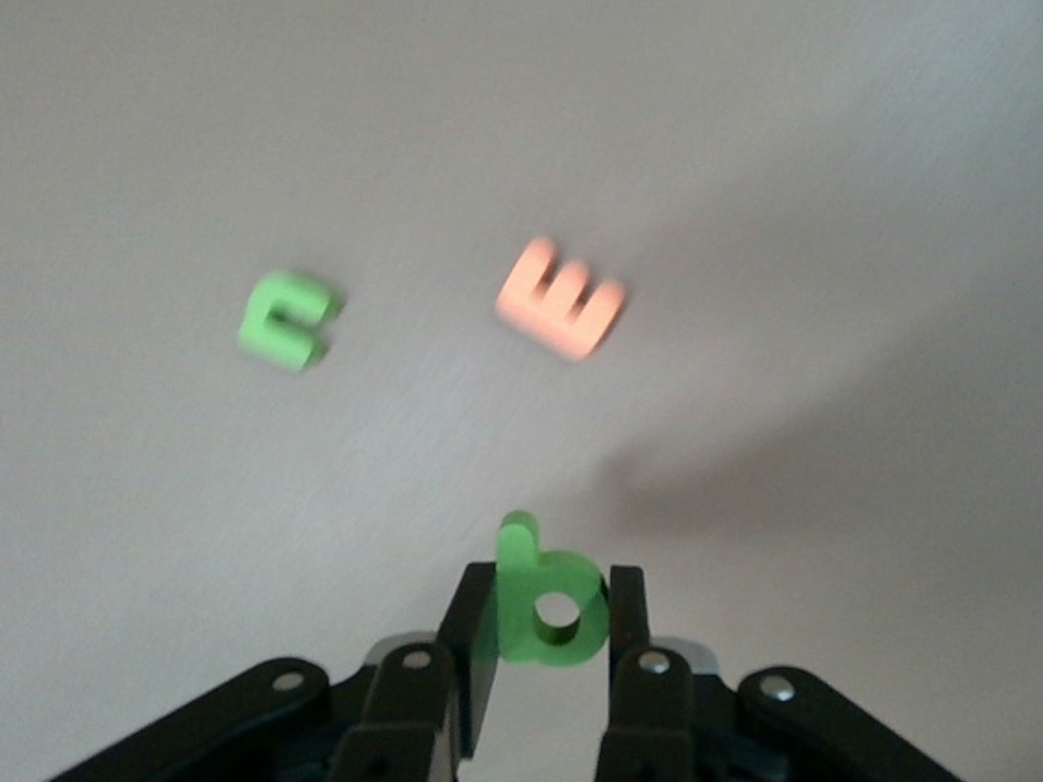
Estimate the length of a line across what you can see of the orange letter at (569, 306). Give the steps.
True size ≈ 3.2 cm
Edges: (513, 272), (608, 330)
Size in the image = √((608 − 513)² + (330 − 272)²) = 111 px
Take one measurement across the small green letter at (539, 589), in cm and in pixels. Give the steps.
True size ≈ 2.3 cm
Edges: (498, 589), (605, 589)
Size in the image = 605 − 498 = 107 px
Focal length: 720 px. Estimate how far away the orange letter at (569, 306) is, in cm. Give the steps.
Depth = focal length × true size ÷ size in the image = 720 × 3.2 ÷ 111 = 20.8 cm
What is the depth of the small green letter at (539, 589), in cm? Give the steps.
Depth = focal length × true size ÷ size in the image = 720 × 2.3 ÷ 107 = 15.5 cm
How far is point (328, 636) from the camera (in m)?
0.223
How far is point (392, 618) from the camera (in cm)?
22.1
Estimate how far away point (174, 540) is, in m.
0.228
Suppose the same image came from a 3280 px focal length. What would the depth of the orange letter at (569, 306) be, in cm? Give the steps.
Depth = focal length × true size ÷ size in the image = 3280 × 3.2 ÷ 111 = 94.6 cm
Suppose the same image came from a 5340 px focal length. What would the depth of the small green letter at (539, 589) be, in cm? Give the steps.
Depth = focal length × true size ÷ size in the image = 5340 × 2.3 ÷ 107 = 114.8 cm
